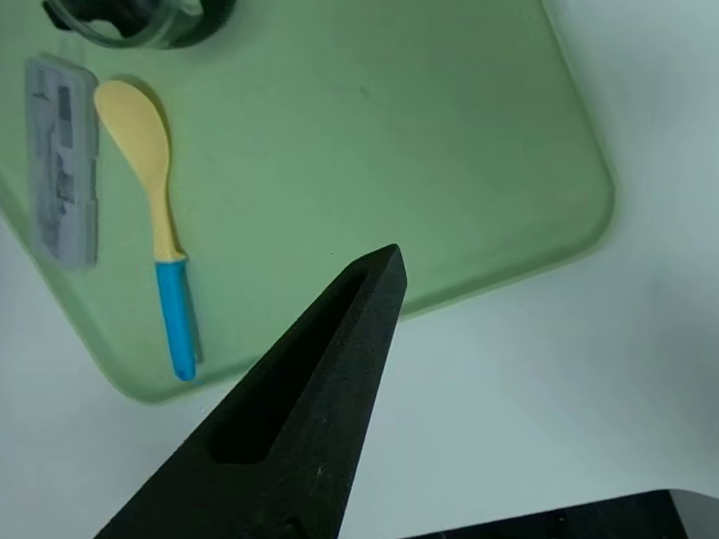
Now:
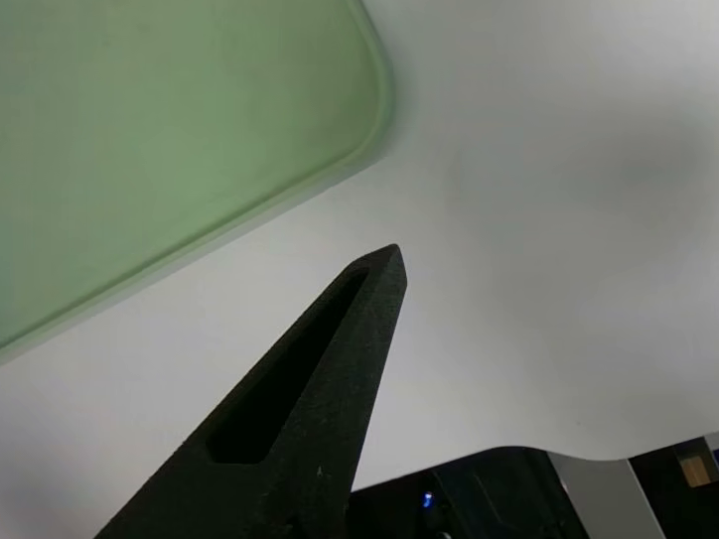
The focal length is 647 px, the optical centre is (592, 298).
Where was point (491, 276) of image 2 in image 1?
[678, 353]
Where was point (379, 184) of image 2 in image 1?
[590, 272]
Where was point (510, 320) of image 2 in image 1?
[690, 389]
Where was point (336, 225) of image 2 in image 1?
[545, 301]
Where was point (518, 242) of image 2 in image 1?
[707, 329]
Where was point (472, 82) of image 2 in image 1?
[686, 201]
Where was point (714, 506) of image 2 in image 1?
out of view
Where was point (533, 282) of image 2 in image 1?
[715, 361]
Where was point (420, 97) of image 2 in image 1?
[638, 208]
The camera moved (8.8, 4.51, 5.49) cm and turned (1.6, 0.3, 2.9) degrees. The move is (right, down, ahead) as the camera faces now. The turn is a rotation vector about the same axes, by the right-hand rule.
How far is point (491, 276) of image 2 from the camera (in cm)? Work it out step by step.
In image 1: (678, 353)
Lens distortion: small
Corrected for the turn = (678, 353) rotated by (-1.6, -0.3, -2.9) degrees = (678, 367)
Shift in x = 678 - 491 = 187 px
Pixels from centre = 678 - 592 = 86 px
Depth = (focal length * move right - pixels from centre * move ahead) / shift = (647 * 8.8 - 86 * 5.49) / 187 = (5693.6 - 472.14) / 187 = 5221.46 / 187 = 27.9 cm
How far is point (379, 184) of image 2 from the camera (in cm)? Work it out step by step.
In image 1: (590, 272)
Lens distortion: small
Corrected for the turn = (590, 272) rotated by (-1.6, -0.3, -2.9) degrees = (586, 290)
Shift in x = 586 - 379 = 207 px
Pixels from centre = 586 - 592 = -6 px
Depth = (focal length * move right - pixels from centre * move ahead) / shift = (647 * 8.8 - (-6) * 5.49) / 207 = (5693.6 - (-32.94)) / 207 = 5726.54 / 207 = 27.7 cm
